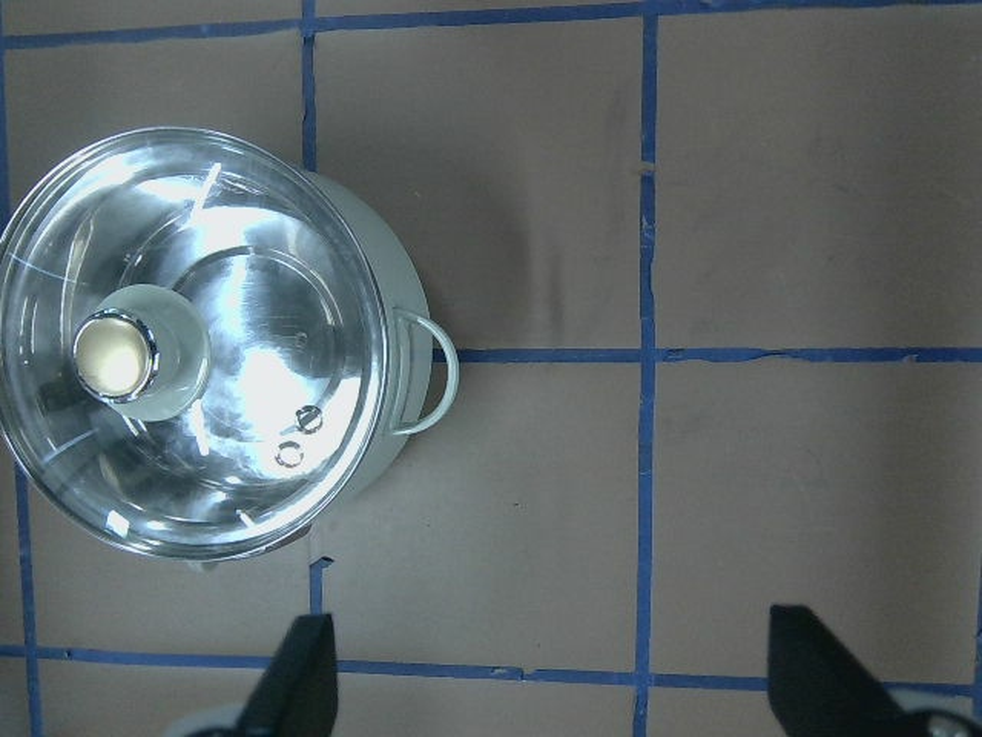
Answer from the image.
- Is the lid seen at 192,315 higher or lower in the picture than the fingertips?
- higher
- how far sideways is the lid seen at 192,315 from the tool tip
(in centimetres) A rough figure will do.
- left 17 centimetres
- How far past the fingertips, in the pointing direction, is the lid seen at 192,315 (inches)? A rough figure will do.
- 9 inches
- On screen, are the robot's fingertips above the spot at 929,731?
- yes
